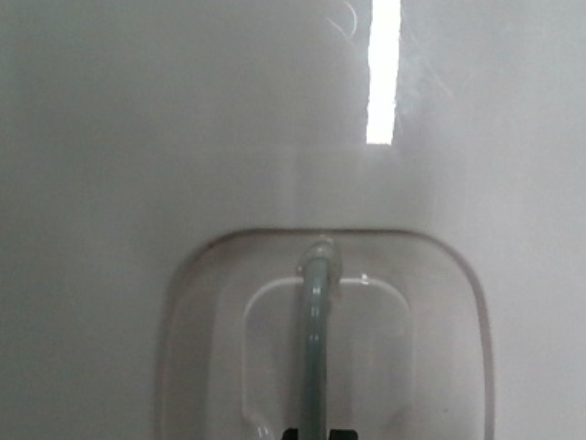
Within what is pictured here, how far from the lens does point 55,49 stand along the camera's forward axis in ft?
0.568

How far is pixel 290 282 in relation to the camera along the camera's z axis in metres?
0.178

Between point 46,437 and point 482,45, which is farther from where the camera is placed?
point 46,437

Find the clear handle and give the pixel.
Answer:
[316,328]

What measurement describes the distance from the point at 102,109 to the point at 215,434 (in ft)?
0.335

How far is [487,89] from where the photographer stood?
16.4cm

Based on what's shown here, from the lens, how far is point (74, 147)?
0.578 ft

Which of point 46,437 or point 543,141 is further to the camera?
point 46,437

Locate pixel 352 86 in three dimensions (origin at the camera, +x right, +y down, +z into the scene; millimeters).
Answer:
(17, -37, 168)

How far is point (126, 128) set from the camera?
0.175 m

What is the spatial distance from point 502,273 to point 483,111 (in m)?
0.047

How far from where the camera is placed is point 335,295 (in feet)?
0.577

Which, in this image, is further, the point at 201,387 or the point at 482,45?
the point at 201,387

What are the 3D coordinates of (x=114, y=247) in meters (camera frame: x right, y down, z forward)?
(-0.052, 0.008, 0.179)

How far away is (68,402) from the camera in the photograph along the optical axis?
0.185 meters

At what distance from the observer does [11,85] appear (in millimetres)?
175

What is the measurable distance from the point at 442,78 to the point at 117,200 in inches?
3.90

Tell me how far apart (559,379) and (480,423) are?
0.027m
